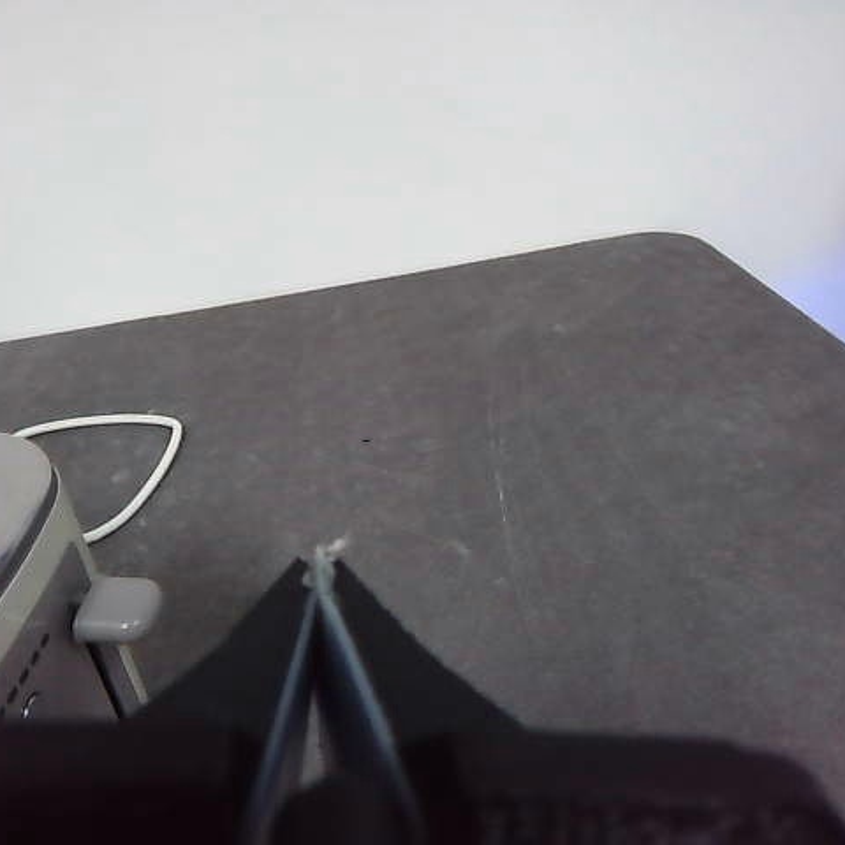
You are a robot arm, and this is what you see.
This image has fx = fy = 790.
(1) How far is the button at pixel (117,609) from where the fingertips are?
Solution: 186 mm
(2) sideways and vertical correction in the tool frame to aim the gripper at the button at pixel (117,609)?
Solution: left by 79 mm, down by 100 mm
